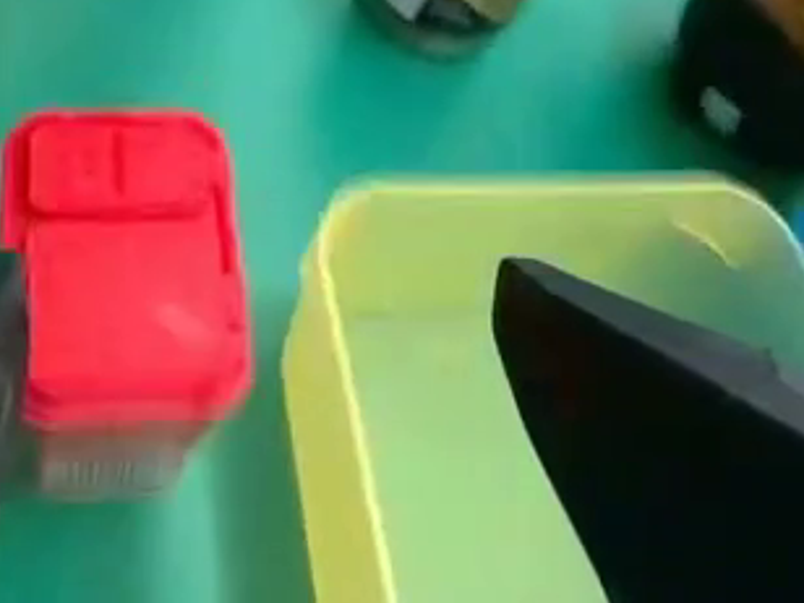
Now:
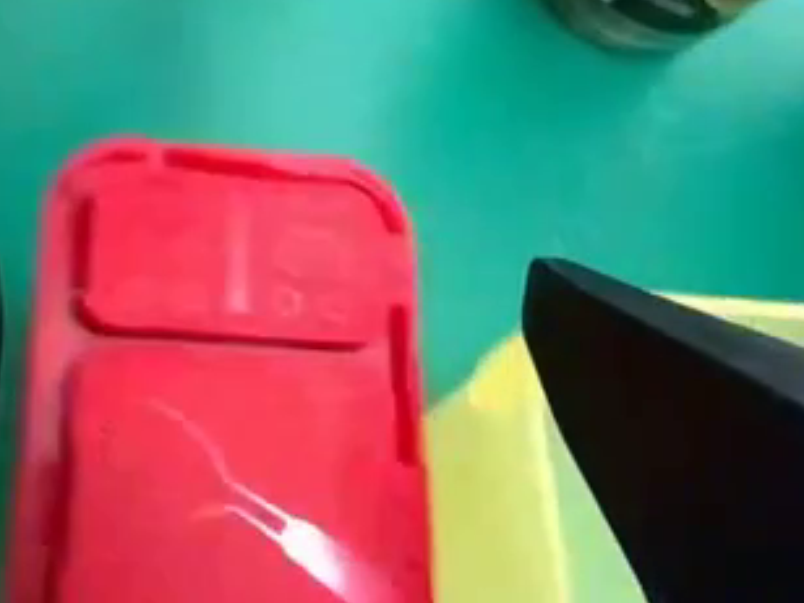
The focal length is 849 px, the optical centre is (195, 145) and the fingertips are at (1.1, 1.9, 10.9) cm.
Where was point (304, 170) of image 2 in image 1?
[156, 119]
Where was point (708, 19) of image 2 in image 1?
[486, 25]
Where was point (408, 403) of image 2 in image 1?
[227, 239]
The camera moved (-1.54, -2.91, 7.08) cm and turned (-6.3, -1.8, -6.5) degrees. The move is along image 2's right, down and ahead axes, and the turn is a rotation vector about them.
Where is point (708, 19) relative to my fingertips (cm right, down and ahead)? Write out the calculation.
Match in image 1: (486, 25)
Lens distortion: small
Without the rotation = (486, 25) rotated by (6.3, 1.8, 6.5) degrees = (540, -37)
Disparity in x = 540 - 708 = -168 px
Pixels from centre = 540 - 195 = 345 px
Depth = (focal length · move right - pixels from centre · move ahead) / disparity = (849 · (-1.54) - 345 · 7.08) / (-168) = (-1307.46 - 2442.6) / (-168) = -3750.06 / (-168) = 22.3 cm
Right of the camera = (x - centre x) · depth / focal length = (708 - 195) · 22.3 / 849 = 13.5 cm
Down from the camera = (y - centre y) · depth / focal length = (19 - 145) · 22.3 / 849 = -3.3 cm
Offset = (right, down, depth) - fingertips = (13.5, -3.3, 22.3) - (1.1, 1.9, 10.9) = (12.4, -5.2, 11.4) cm
Between the fingers? no
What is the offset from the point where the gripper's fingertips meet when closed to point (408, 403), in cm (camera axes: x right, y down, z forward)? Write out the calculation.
Match in image 1: (227, 239)
Lens distortion: small
Without the rotation = (227, 239) rotated by (6.3, 1.8, 6.5) degrees = (248, 150)
Disparity in y = 150 - 403 = -253 px
Pixels from centre = 150 - 145 = 5 px
Depth = (focal length · move down - pixels from centre · move ahead) / disparity = (849 · (-2.91) - 5 · 7.08) / (-253) = (-2470.59 - 35.4) / (-253) = -2505.99 / (-253) = 9.9 cm
Right of the camera = (x - centre x) · depth / focal length = (408 - 195) · 9.9 / 849 = 2.5 cm
Down from the camera = (y - centre y) · depth / focal length = (403 - 145) · 9.9 / 849 = 3.0 cm
Offset = (right, down, depth) - fingertips = (2.5, 3.0, 9.9) - (1.1, 1.9, 10.9) = (1.4, 1.1, -1.0) cm
Between the fingers? yes
